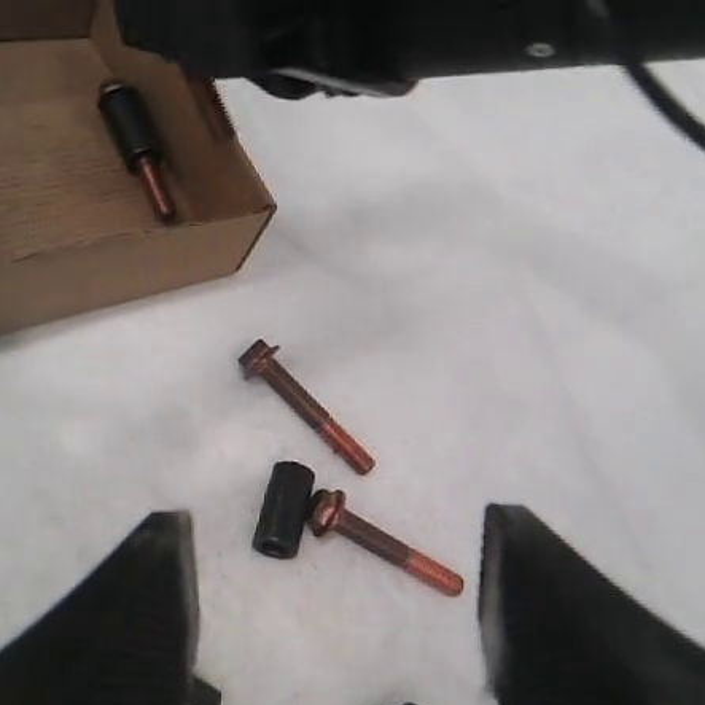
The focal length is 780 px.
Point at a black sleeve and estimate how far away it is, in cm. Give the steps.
Position in the image: (282, 510)
Endpoints: (272, 557), (298, 464)
Size in pixels = sqrt((298 - 272)**2 + (557 - 464)**2) = 97 px
Actual size ~ 3.6 cm
Distance from the camera = focal length * actual size / size in pixels = 780 * 3.6 / 97 = 28.9 cm
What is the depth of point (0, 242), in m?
0.313
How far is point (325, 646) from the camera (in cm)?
29.2
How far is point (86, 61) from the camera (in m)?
0.379
